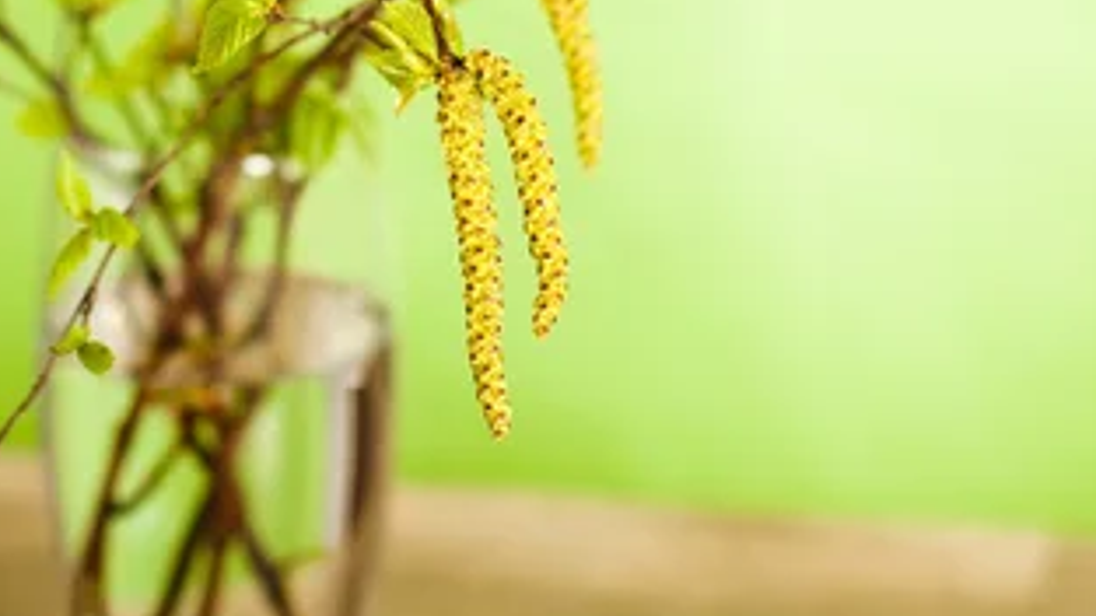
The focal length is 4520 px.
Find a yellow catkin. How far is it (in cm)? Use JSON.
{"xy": [474, 236], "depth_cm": 67.6}
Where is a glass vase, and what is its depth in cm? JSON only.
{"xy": [225, 589], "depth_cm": 91.5}
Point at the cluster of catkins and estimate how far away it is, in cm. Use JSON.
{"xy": [523, 131], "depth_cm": 67.8}
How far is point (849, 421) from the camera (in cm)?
120.8
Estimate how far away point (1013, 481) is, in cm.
120.7
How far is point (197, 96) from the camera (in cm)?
92.1
